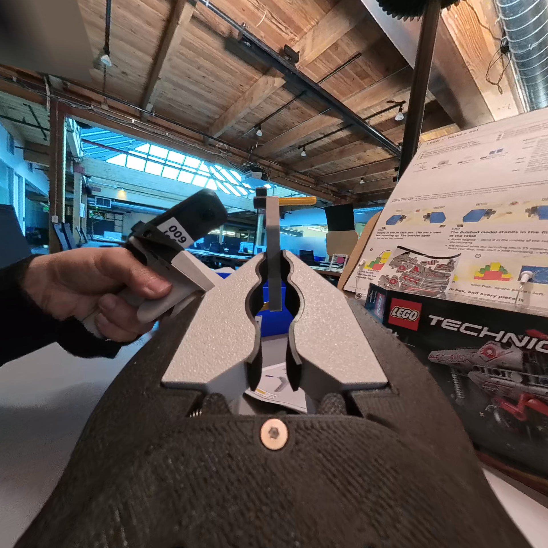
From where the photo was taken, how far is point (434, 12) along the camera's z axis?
0.741m

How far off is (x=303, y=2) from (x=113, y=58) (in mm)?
2789

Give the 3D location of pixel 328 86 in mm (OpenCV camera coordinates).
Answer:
(814, -2794, 3423)

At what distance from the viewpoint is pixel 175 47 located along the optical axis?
2744 millimetres

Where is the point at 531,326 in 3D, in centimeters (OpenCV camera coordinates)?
(21.0, 4.3, 18.8)

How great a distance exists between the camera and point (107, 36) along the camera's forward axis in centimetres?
283.8

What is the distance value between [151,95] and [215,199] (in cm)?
473.5

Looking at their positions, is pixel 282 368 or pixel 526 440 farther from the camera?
pixel 282 368

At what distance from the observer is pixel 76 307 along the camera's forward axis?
7.59 inches

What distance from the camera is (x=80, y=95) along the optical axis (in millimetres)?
3846

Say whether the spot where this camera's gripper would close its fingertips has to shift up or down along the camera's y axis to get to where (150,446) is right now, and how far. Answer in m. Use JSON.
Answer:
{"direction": "down", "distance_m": 0.050}

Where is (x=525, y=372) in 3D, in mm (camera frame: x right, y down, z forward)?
(207, 81, 189)

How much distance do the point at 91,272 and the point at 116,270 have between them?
0.027m

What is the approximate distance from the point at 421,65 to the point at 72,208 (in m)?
6.454

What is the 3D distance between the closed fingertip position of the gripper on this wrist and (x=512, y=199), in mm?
422

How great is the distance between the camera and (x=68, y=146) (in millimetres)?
4578

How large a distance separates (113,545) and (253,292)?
74 millimetres

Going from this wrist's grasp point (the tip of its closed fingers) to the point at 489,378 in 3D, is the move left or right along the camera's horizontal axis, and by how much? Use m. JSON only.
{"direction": "right", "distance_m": 0.191}

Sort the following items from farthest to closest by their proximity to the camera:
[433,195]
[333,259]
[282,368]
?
[333,259] > [433,195] > [282,368]

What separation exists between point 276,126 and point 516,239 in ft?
17.110

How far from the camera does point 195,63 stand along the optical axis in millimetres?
3237

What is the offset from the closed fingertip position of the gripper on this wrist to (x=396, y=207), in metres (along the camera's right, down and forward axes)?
(0.261, -0.127, 0.339)

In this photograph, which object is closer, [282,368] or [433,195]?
[282,368]

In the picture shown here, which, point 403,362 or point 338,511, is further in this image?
point 403,362

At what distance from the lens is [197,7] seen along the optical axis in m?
2.482

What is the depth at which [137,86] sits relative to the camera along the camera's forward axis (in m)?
3.826

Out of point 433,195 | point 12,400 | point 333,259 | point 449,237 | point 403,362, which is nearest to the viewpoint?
point 403,362
